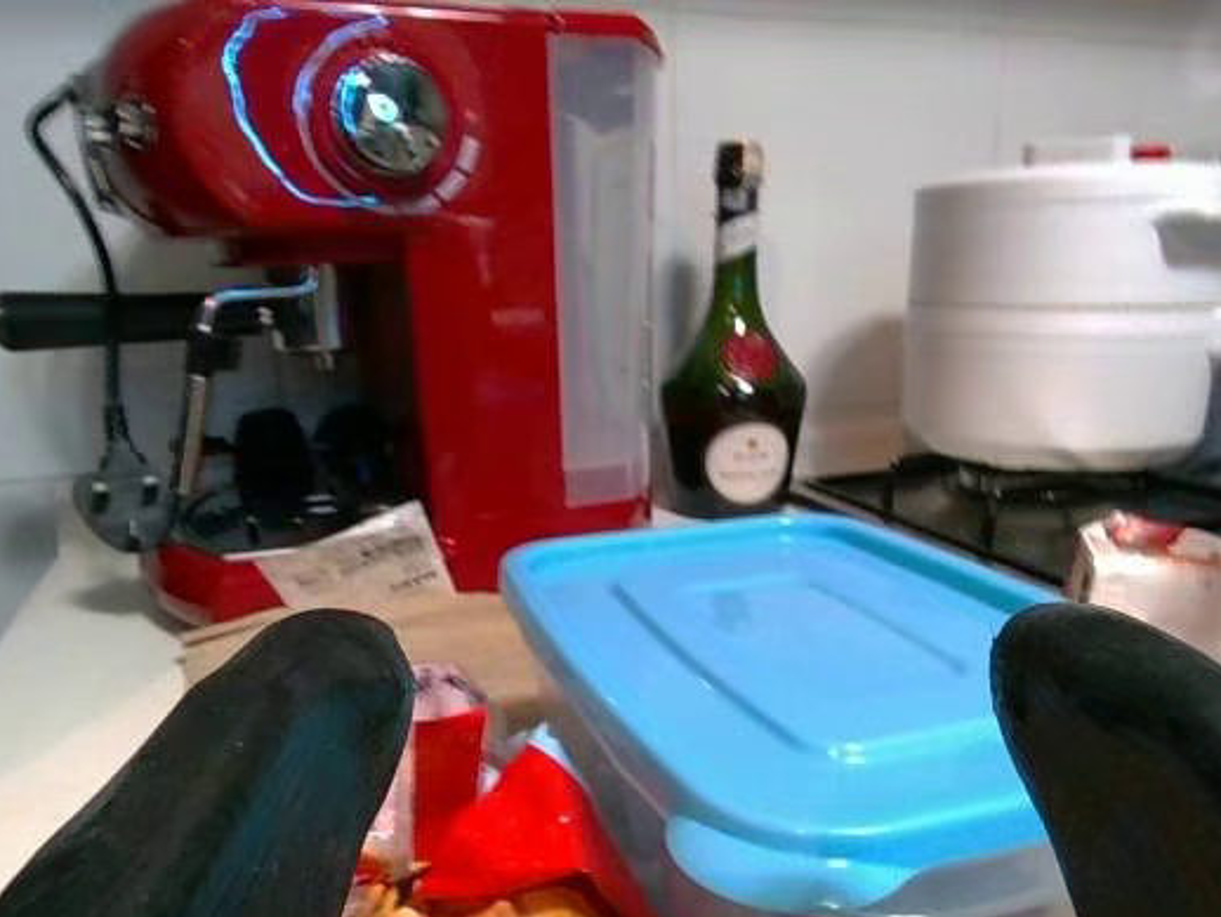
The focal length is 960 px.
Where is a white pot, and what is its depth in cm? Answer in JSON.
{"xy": [1073, 234], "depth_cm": 54.6}
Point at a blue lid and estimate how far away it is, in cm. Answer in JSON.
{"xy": [779, 673], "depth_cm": 21.7}
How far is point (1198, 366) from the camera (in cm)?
57.3
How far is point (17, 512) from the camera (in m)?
0.609
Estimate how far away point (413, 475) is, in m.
0.500
